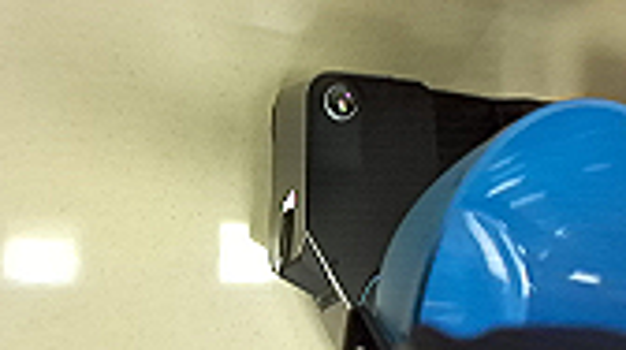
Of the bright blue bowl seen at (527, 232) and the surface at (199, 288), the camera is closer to the bright blue bowl seen at (527, 232).
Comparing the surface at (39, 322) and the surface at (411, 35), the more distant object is the surface at (411, 35).
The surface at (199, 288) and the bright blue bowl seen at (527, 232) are 28.1 inches apart.
